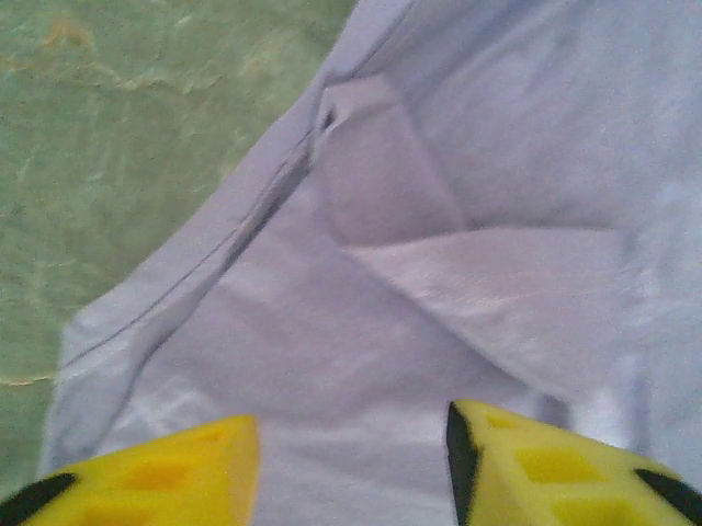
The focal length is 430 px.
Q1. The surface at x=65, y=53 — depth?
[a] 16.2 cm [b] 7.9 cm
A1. [a] 16.2 cm

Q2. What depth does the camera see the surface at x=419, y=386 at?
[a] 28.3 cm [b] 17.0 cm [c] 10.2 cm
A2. [b] 17.0 cm

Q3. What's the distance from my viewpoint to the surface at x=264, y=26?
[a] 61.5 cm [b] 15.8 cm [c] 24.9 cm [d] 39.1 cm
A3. [b] 15.8 cm

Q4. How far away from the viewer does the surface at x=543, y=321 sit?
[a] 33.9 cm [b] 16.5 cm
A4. [b] 16.5 cm

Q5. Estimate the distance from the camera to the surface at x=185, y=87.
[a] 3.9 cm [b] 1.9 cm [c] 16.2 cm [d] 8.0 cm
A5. [c] 16.2 cm

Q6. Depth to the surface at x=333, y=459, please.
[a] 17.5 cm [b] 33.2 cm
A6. [a] 17.5 cm

